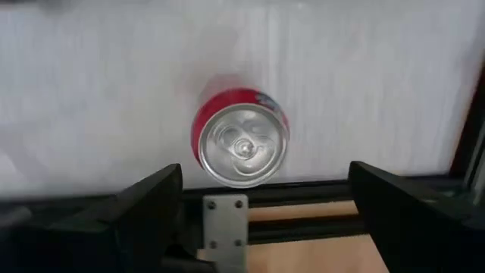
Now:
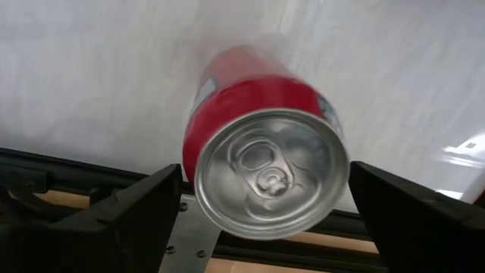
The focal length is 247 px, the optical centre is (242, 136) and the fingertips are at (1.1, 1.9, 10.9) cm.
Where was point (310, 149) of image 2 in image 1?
[261, 124]
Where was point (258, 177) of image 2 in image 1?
[234, 147]
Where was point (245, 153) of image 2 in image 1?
[223, 136]
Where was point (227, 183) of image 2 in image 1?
[220, 157]
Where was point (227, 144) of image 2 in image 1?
[212, 133]
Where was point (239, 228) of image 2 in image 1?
[236, 185]
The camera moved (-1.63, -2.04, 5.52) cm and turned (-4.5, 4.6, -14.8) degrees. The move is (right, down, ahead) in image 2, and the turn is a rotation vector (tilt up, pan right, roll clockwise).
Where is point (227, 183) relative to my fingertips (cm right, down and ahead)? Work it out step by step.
In image 1: (220, 157)
Lens distortion: small
Without the rotation = (220, 157) rotated by (4.5, -4.6, 14.8) degrees = (198, 129)
Shift in y = 129 - 183 = -54 px
Pixels from centre = 129 - 136 = -7 px
Depth = (focal length * move down - pixels from centre * move ahead) / shift = (247 * (-2.04) - (-7) * 5.52) / (-54) = (-503.88 - (-38.64)) / (-54) = -465.24 / (-54) = 8.6 cm
Right of the camera = (x - centre x) * depth / focal length = (227 - 242) * 8.6 / 247 = -0.5 cm
Down from the camera = (y - centre y) * depth / focal length = (183 - 136) * 8.6 / 247 = 1.6 cm
Offset = (right, down, depth) - fingertips = (-0.5, 1.6, 8.6) - (1.1, 1.9, 10.9) = (-1.6, -0.3, -2.3) cm
If I closed now, would that point be between the fingertips? maybe
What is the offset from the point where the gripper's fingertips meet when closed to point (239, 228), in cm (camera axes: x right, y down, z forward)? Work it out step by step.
In image 1: (236, 185)
Lens distortion: small
Without the rotation = (236, 185) rotated by (4.5, -4.6, 14.8) degrees = (207, 160)
Shift in y = 160 - 228 = -68 px
Pixels from centre = 160 - 136 = 24 px
Depth = (focal length * move down - pixels from centre * move ahead) / shift = (247 * (-2.04) - 24 * 5.52) / (-68) = (-503.88 - 132.48) / (-68) = -636.36 / (-68) = 9.4 cm
Right of the camera = (x - centre x) * depth / focal length = (239 - 242) * 9.4 / 247 = -0.1 cm
Down from the camera = (y - centre y) * depth / focal length = (228 - 136) * 9.4 / 247 = 3.5 cm
Offset = (right, down, depth) - fingertips = (-0.1, 3.5, 9.4) - (1.1, 1.9, 10.9) = (-1.2, 1.6, -1.5) cm
If I closed now, would that point be between the fingertips? yes
